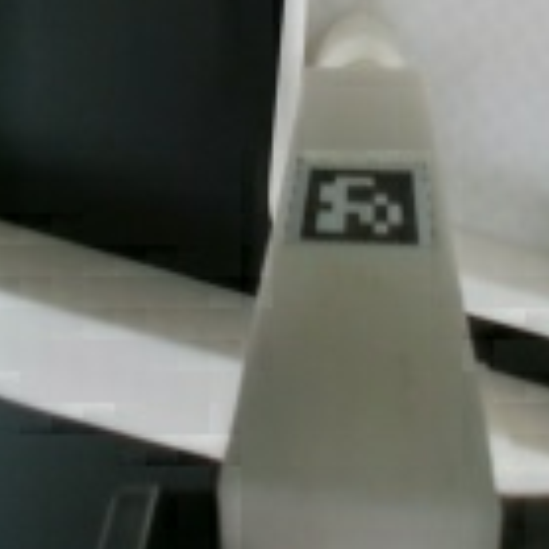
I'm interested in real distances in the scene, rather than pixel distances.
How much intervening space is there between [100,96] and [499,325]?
0.147 m

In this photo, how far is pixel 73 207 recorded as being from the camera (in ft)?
0.740

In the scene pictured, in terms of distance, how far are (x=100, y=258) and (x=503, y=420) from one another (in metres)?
0.141

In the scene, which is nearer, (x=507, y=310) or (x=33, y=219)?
(x=507, y=310)

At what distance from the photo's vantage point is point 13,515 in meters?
0.255

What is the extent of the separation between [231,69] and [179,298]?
0.047 m

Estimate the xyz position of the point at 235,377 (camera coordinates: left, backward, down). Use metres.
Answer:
(0.012, -0.200, 0.018)

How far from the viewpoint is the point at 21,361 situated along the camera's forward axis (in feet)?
0.671

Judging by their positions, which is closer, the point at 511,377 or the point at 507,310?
the point at 507,310

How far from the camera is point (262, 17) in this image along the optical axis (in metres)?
0.206

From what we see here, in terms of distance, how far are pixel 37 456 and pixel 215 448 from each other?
84 mm

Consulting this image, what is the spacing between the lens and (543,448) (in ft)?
0.646

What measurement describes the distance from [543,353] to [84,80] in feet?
0.557

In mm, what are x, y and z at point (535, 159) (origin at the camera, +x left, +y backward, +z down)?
(-87, -204, -22)

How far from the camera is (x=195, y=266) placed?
226 millimetres

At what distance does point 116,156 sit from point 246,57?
0.050 meters

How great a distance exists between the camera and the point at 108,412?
0.206 meters

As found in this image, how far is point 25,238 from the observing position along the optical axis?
0.224 metres

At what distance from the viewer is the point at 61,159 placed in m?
0.222

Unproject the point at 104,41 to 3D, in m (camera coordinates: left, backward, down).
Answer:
(0.057, -0.212, -0.044)
